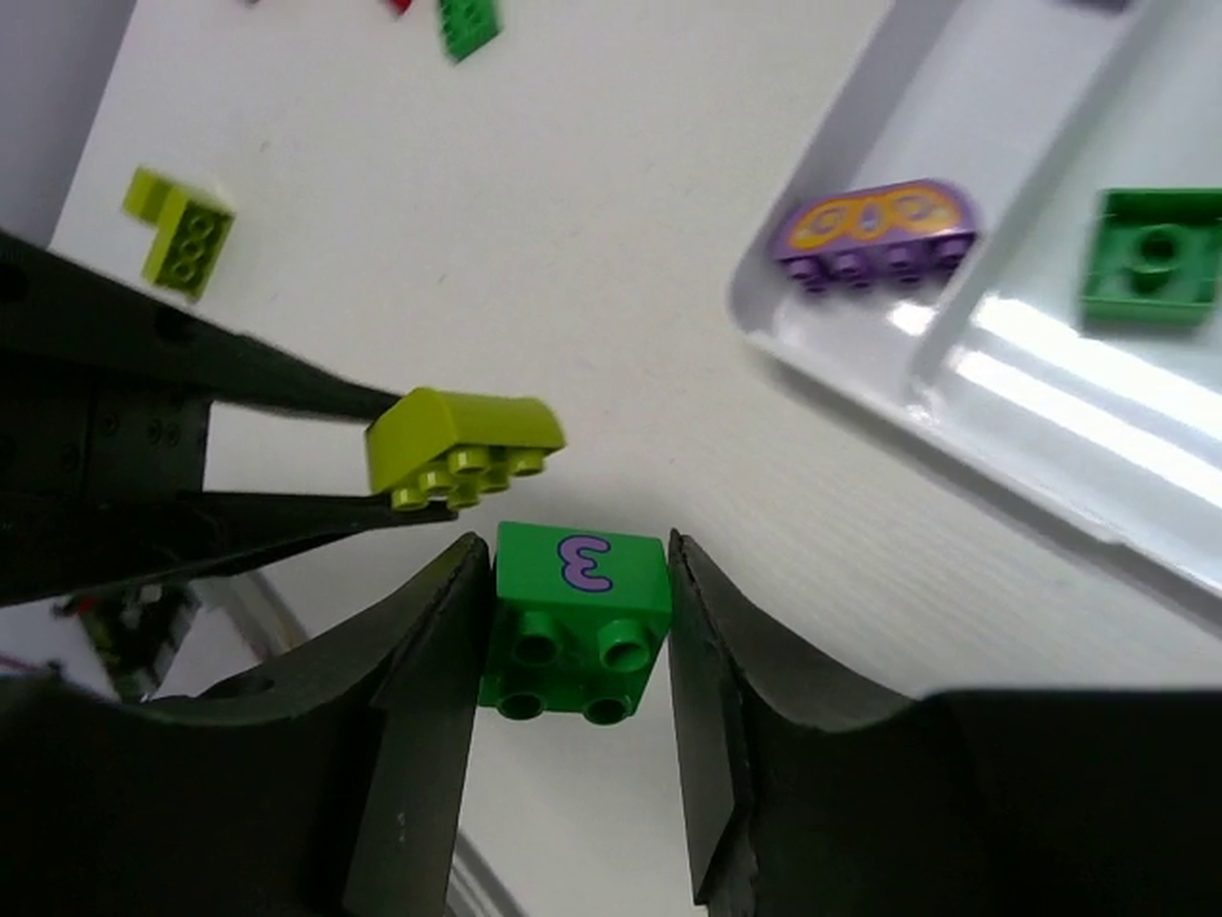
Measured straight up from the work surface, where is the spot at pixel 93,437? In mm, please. 183mm
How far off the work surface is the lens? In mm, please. 266mm
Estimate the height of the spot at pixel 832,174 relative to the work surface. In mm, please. 18mm
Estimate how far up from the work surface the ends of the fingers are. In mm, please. 142mm
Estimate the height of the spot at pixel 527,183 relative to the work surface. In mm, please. 0mm
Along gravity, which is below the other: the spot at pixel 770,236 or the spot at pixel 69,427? the spot at pixel 770,236
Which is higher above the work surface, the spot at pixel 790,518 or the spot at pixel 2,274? the spot at pixel 2,274
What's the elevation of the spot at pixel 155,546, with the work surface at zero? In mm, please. 179mm
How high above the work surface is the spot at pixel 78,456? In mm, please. 186mm
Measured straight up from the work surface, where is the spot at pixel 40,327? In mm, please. 205mm
